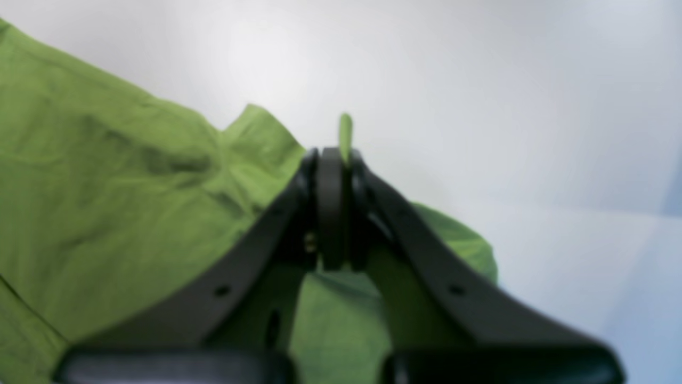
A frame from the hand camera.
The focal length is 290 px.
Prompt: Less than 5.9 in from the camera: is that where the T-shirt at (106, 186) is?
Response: No.

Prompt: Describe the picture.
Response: A black gripper holds part of a rumpled green cloth that lies on a plain whitish surface.

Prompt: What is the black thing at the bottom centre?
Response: A robot gripper

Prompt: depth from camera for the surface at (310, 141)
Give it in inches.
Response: 7.3

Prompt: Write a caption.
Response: A black gripper pinches a piece of crumpled fabric above a pale surface.

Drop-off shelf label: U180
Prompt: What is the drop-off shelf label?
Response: U180

